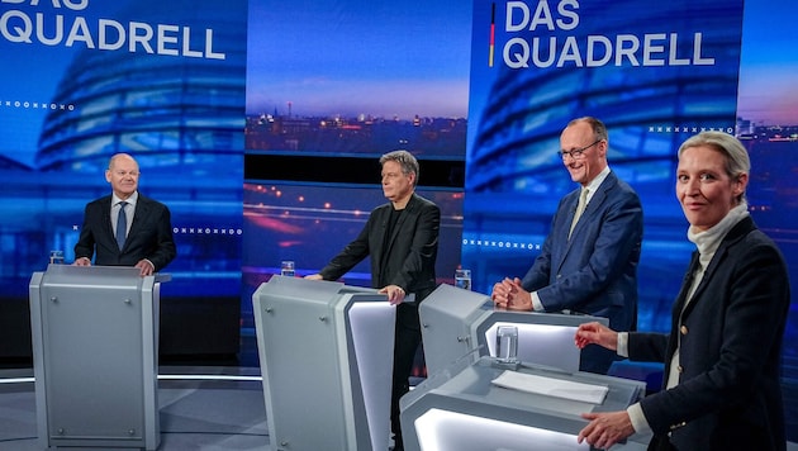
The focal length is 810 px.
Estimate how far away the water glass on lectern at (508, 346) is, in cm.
216.6
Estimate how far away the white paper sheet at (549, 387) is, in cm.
190.3
